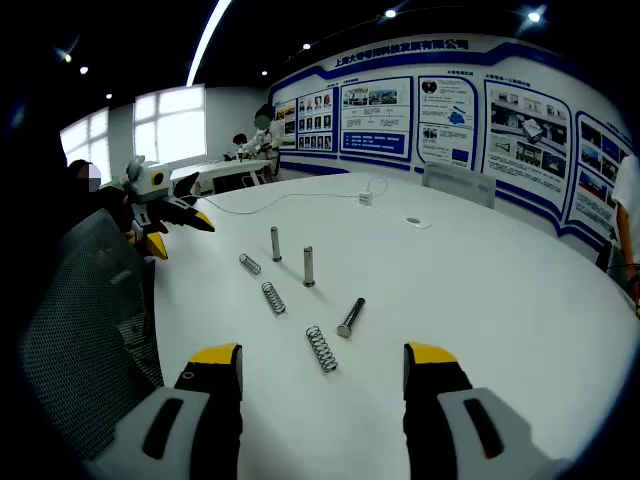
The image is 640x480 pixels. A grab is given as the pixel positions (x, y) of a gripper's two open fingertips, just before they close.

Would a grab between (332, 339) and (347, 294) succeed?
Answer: No

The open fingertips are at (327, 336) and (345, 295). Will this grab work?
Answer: No

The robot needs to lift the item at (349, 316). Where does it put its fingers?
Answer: [[340, 314], [365, 321]]

